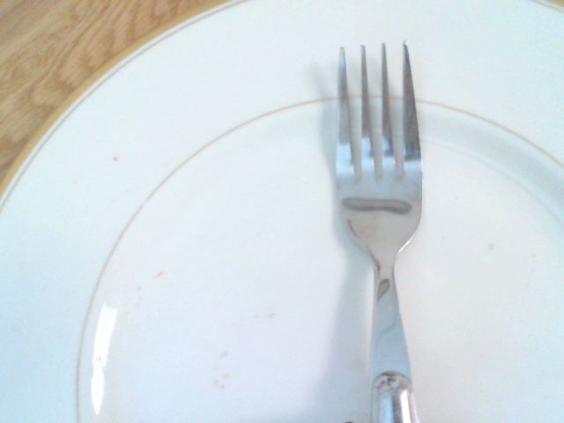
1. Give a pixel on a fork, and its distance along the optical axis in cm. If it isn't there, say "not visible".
(382, 202), 17 centimeters
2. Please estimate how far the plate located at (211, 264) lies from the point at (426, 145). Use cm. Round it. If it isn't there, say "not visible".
8
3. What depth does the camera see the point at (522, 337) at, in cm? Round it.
16
